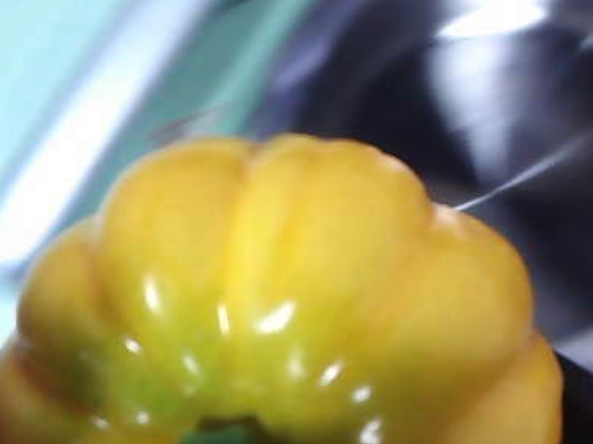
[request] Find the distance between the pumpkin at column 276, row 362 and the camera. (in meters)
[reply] 0.080
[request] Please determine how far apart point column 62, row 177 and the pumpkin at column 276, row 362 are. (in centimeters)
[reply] 14.1
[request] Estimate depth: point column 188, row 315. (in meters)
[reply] 0.083
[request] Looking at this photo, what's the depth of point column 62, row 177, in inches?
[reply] 8.0
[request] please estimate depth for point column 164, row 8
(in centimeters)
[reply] 19.5
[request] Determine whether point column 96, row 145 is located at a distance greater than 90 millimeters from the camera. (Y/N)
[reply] Y
